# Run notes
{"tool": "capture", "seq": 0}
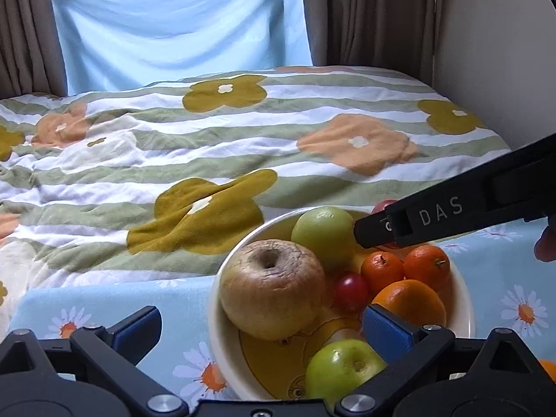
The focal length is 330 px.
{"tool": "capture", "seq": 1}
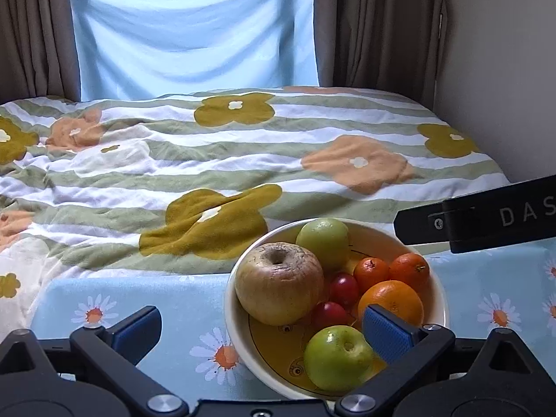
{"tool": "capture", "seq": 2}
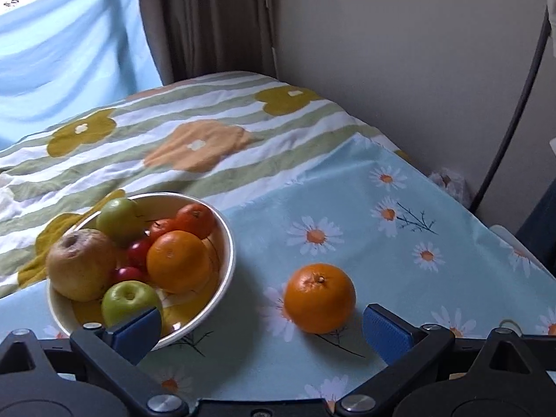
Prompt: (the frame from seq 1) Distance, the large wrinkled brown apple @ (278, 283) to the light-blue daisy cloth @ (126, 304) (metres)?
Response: 0.169 metres

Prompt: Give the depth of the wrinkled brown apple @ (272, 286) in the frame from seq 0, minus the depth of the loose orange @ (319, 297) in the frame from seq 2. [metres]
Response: -0.049 metres

